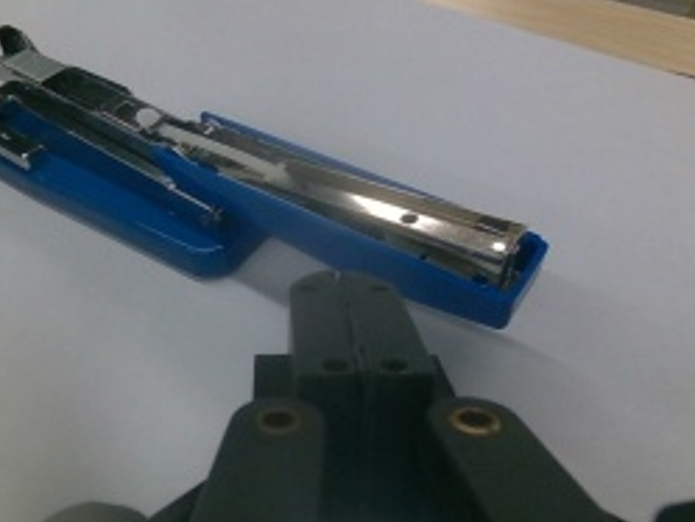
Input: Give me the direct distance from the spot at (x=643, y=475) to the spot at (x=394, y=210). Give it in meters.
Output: 0.086 m.
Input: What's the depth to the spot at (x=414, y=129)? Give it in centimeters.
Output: 24.3 cm.
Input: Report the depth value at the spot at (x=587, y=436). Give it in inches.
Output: 6.1 in.
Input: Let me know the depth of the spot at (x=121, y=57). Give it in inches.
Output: 11.1 in.
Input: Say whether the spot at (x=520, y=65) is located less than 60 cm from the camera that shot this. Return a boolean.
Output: True
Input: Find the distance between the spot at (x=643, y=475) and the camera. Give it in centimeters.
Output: 14.9 cm.
